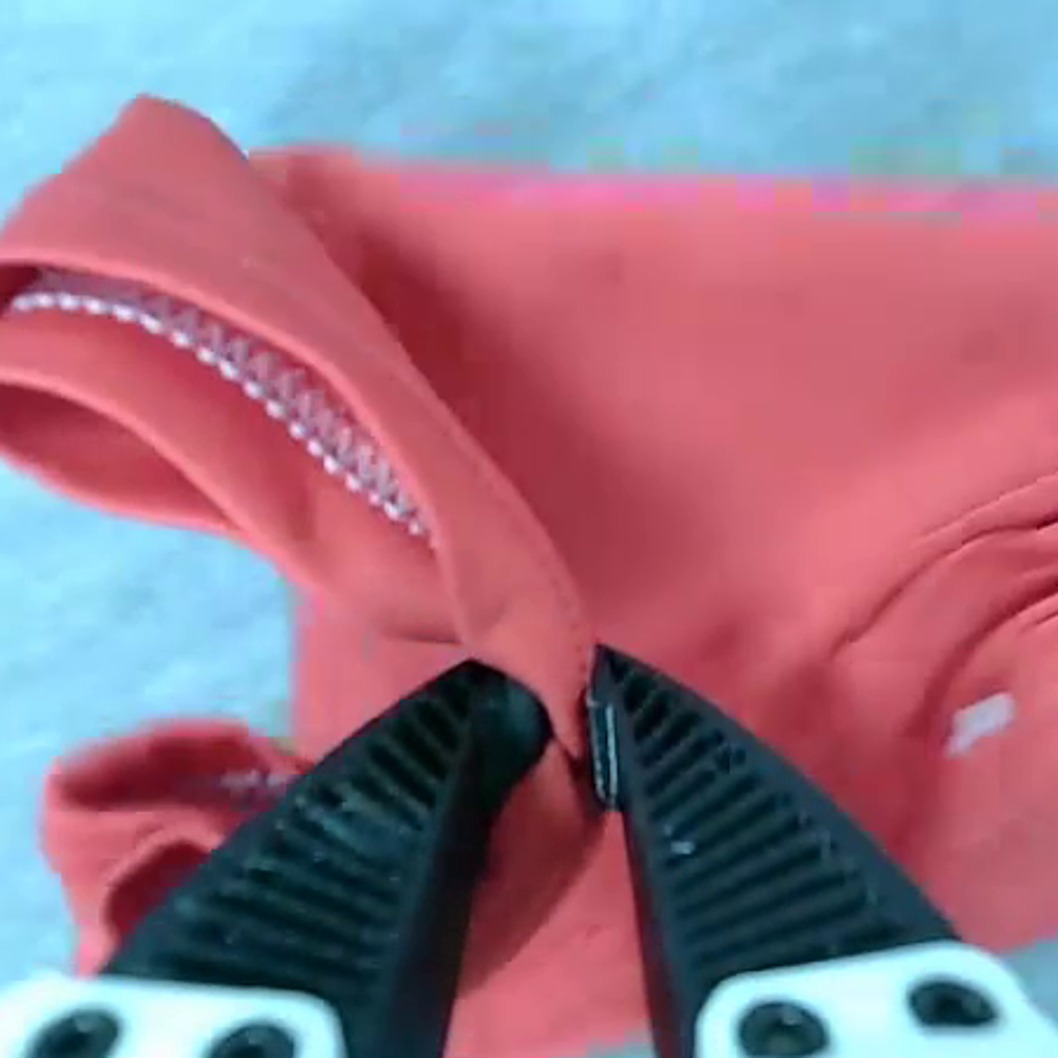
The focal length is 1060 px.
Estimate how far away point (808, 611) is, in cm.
16.7
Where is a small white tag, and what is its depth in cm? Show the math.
Position in the image: (986, 716)
Opposite edges: (949, 738), (1012, 701)
Size in pixels = sqrt((1012 - 949)**2 + (738 - 701)**2) = 73 px
Real size ~ 1.2 cm
Distance = focal length * real size / size in pixels = 1060 * 1.2 / 73 = 17.4 cm
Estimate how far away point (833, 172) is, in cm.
18.7
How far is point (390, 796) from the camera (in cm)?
9.8
